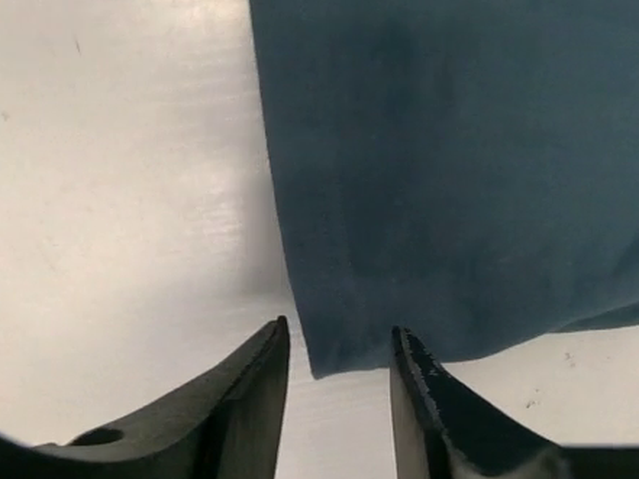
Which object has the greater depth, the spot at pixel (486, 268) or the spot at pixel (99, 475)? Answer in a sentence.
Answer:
Of the spot at pixel (486, 268) and the spot at pixel (99, 475), the one farther from the camera is the spot at pixel (486, 268).
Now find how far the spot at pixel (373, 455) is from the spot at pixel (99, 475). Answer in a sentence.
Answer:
The real-world distance between the spot at pixel (99, 475) and the spot at pixel (373, 455) is approximately 188 millimetres.
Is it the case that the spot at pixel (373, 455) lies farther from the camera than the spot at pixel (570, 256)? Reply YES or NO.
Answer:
YES
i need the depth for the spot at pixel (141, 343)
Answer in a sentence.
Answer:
From the look of it, the spot at pixel (141, 343) is 199 millimetres from the camera.
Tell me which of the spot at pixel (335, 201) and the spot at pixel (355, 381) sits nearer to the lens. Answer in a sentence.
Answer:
Of the spot at pixel (335, 201) and the spot at pixel (355, 381), the shallower in depth is the spot at pixel (335, 201).
